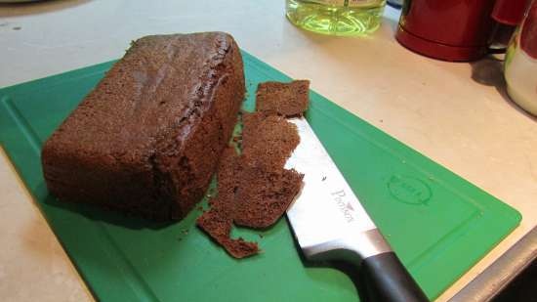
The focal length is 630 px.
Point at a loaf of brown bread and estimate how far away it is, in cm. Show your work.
Location: (151, 128)
Opposite edges: (65, 200), (237, 48)
Size in the image = √((237 - 65)² + (200 - 48)²) = 230 px
Real size ≈ 18.0 cm
Distance = focal length × real size / size in the image = 630 × 18.0 / 230 = 49.3 cm
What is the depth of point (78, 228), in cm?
48.8
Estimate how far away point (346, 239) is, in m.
0.468
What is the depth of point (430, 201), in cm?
53.0
